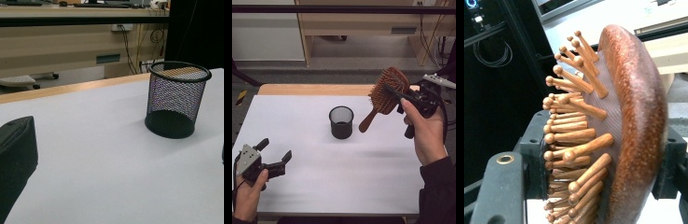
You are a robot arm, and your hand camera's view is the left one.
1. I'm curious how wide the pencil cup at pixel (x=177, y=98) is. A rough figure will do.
8 cm
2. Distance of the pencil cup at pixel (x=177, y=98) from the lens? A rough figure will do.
28 cm
